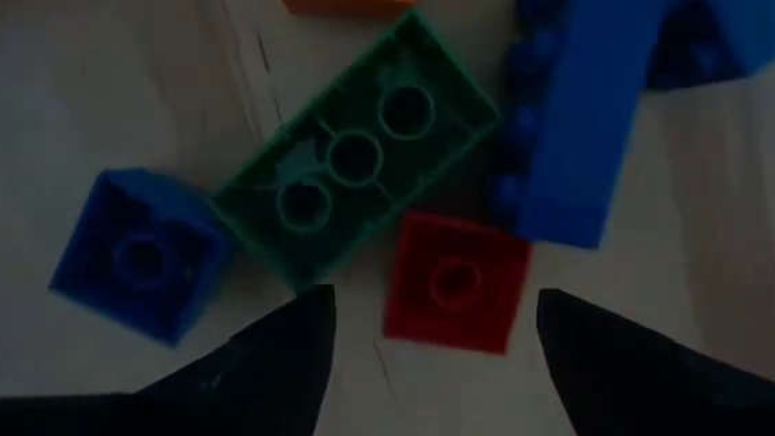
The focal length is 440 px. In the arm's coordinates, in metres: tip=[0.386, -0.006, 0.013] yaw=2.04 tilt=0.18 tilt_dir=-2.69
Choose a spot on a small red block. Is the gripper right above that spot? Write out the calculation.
Small red block: pixel (457, 282)
Where the gripper would land: (441, 301)
Offset right in the picture ≈ 0.004 m
Offset up in the picture ≈ 0.005 m
Picture right, in the arm's axes = (cos(yaw), sin(yaw)) = (cos(2.04), sin(2.04)) = (-0.452, 0.892)
Picture up, in the arm's axes = (-sin(yaw), cos(yaw)) = (-0.892, -0.452)
Move = offset right × picture right + offset up × picture up = 0.004 × (-0.452, 0.892) + 0.005 × (-0.892, -0.452) = (-0.006, 0.001) m
Goal = tip + move = (0.386, -0.006) + (-0.006, 0.001) = (0.380, -0.005) m
Length of the move = √((-0.006)² + 0.001²) = 0.006 m
Lined up (within 0.02 m)? 0.006 < 0.02, so yes
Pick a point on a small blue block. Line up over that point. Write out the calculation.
Small blue block: pixel (137, 257)
Where the gripper would land: (441, 301)
Offset right in the picture ≈ -0.074 m
Offset up in the picture ≈ 0.012 m
Picture right, in the arm's axes = (cos(yaw), sin(yaw)) = (cos(2.04), sin(2.04)) = (-0.452, 0.892)
Picture up, in the arm's axes = (-sin(yaw), cos(yaw)) = (-0.892, -0.452)
Move = offset right × picture right + offset up × picture up = -0.074 × (-0.452, 0.892) + 0.012 × (-0.892, -0.452) = (0.023, -0.071) m
Goal = tip + move = (0.386, -0.006) + (0.023, -0.071) = (0.409, -0.077) m
Length of the move = √(0.023² + (-0.071)²) = 0.075 m
Already lined up (within 0.02 m)? 0.075 ≥ 0.02, so no
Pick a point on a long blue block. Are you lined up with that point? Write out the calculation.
Long blue block: pixel (580, 115)
Where the gripper would land: (441, 301)
Offset right in the picture ≈ 0.027 m
Offset up in the picture ≈ 0.045 m
Picture right, in the arm's axes = (cos(yaw), sin(yaw)) = (cos(2.04), sin(2.04)) = (-0.452, 0.892)
Picture up, in the arm's axes = (-sin(yaw), cos(yaw)) = (-0.892, -0.452)
Move = offset right × picture right + offset up × picture up = 0.027 × (-0.452, 0.892) + 0.045 × (-0.892, -0.452) = (-0.052, 0.004) m
Goal = tip + move = (0.386, -0.006) + (-0.052, 0.004) = (0.334, -0.002) m
Length of the move = √((-0.052)² + 0.004²) = 0.052 m
Lined up (within 0.02 m)? 0.052 ≥ 0.02, so no
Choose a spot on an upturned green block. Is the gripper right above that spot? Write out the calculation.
Upturned green block: pixel (356, 157)
Where the gripper would land: (441, 301)
Offset right in the picture ≈ -0.021 m
Offset up in the picture ≈ 0.035 m
Picture right, in the arm's axes = (cos(yaw), sin(yaw)) = (cos(2.04), sin(2.04)) = (-0.452, 0.892)
Picture up, in the arm's axes = (-sin(yaw), cos(yaw)) = (-0.892, -0.452)
Move = offset right × picture right + offset up × picture up = -0.021 × (-0.452, 0.892) + 0.035 × (-0.892, -0.452) = (-0.022, -0.035) m
Goal = tip + move = (0.386, -0.006) + (-0.022, -0.035) = (0.364, -0.041) m
Length of the move = √((-0.022)² + (-0.035)²) = 0.041 m
Lined up (within 0.02 m)? 0.041 ≥ 0.02, so no
